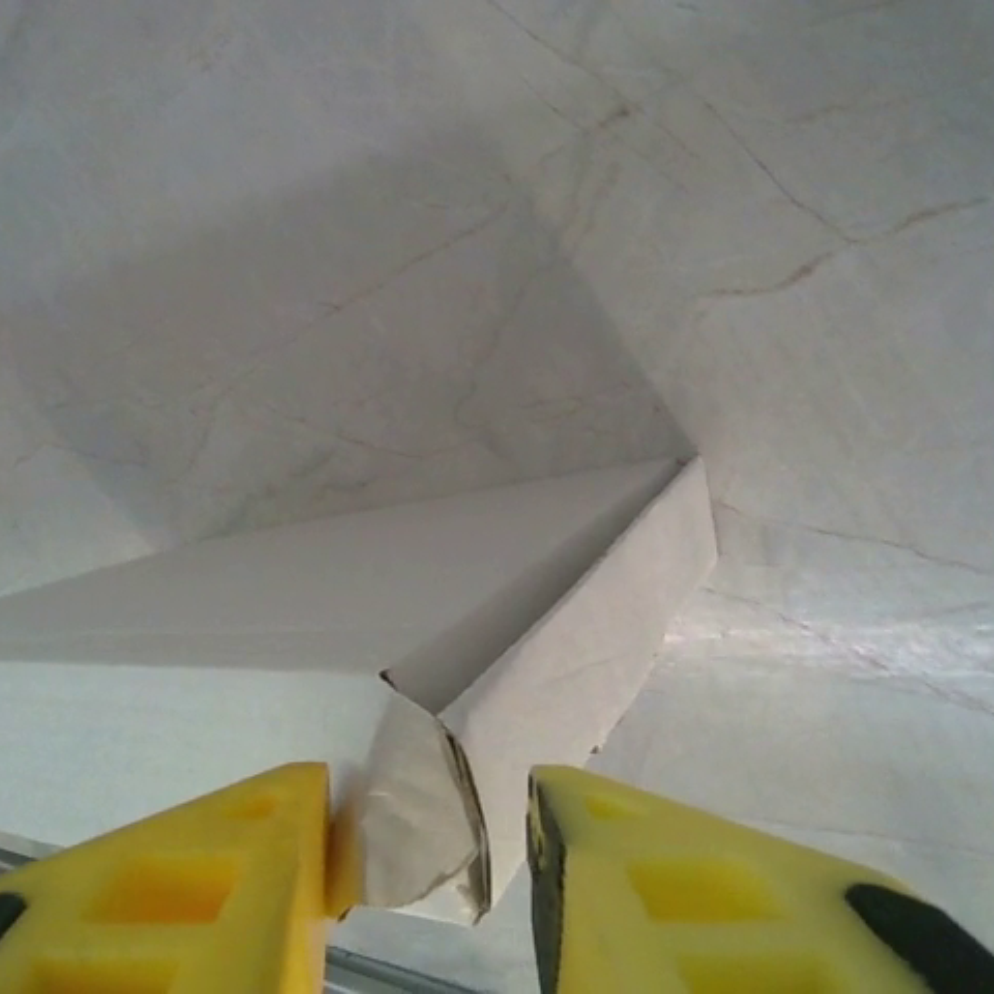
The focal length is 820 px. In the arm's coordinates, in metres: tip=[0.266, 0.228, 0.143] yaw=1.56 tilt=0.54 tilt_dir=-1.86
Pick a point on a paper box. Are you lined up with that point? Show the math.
Paper box: at (286, 601)
Going straight down, the gripper lands at: (432, 806)
Gap right in the picture ≈ -0.052 m
Gap up in the picture ≈ -0.002 m
Picture right, in the arm's axes = (cos(yaw), sin(yaw)) = (cos(1.56), sin(1.56)) = (0.011, 1.000)
Picture up, in the arm's axes = (-sin(yaw), cos(yaw)) = (-1.000, 0.011)
Move = gap right · picture right + gap up · picture up = -0.052 · (0.011, 1.000) + (-0.002) · (-1.000, 0.011) = (0.001, -0.052) m
Goal = tip + move = (0.266, 0.228) + (0.001, -0.052) = (0.267, 0.176) m
Length of the move = √(0.001² + (-0.052)²) = 0.052 m
Lined up (within 0.02 m)? 0.052 ≥ 0.02, so no
